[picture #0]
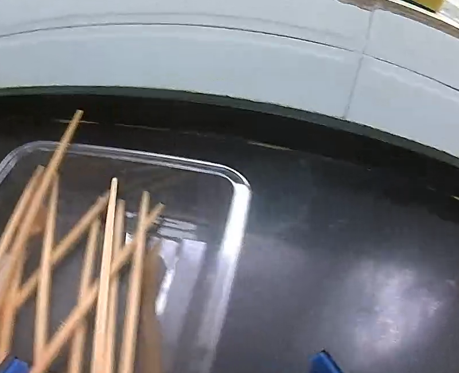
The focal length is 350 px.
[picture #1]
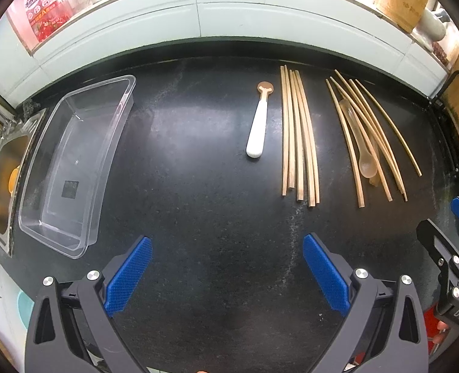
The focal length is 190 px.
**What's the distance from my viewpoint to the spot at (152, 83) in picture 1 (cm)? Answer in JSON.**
{"result_cm": 27.6}

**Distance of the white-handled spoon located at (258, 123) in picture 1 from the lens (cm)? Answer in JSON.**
{"result_cm": 23.0}

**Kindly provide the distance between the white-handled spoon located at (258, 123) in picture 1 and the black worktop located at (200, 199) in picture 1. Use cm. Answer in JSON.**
{"result_cm": 12.1}

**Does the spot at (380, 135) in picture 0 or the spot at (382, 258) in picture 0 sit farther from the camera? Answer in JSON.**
{"result": "spot at (380, 135) in picture 0"}

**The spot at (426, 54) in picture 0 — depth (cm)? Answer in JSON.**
{"result_cm": 26.8}

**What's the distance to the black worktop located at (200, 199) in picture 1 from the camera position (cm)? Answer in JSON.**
{"result_cm": 21.3}

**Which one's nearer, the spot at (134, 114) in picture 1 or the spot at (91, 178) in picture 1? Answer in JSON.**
{"result": "spot at (91, 178) in picture 1"}

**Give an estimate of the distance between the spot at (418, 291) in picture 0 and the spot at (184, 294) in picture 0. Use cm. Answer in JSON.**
{"result_cm": 19.5}

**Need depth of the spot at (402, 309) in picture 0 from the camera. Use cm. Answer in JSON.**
{"result_cm": 24.4}

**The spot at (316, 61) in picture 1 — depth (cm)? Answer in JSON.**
{"result_cm": 28.4}

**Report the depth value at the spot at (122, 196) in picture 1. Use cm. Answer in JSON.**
{"result_cm": 21.4}

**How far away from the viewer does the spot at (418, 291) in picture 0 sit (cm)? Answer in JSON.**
{"result_cm": 25.7}

